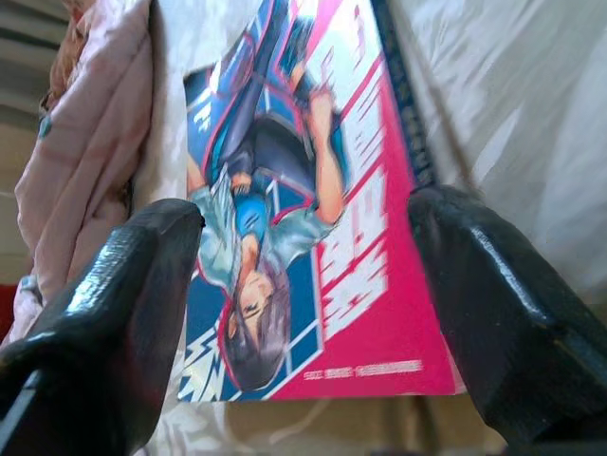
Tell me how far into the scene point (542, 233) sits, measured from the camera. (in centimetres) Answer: Roughly 9 cm.
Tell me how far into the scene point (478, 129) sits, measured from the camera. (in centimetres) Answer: Roughly 11 cm.
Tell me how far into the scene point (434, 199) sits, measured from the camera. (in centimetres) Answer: Roughly 9 cm.
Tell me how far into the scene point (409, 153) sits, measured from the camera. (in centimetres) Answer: Roughly 12 cm.
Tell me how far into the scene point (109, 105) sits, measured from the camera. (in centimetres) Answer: Roughly 50 cm.
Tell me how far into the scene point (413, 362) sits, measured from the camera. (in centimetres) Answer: Roughly 10 cm.
